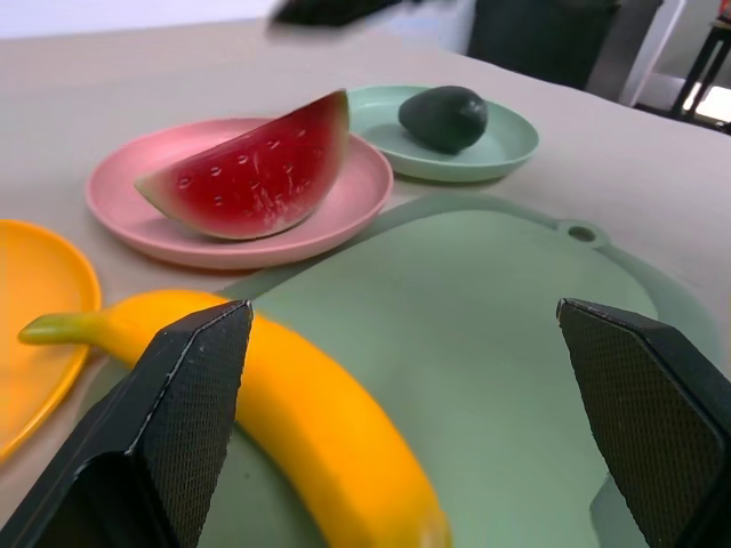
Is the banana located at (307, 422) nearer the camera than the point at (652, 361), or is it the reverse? point at (652, 361)
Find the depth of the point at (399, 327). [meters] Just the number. 0.225
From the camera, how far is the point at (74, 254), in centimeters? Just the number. 22.5
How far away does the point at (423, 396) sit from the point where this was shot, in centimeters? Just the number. 19.3
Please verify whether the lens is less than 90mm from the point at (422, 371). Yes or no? No
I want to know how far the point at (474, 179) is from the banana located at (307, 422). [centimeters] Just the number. 26.6
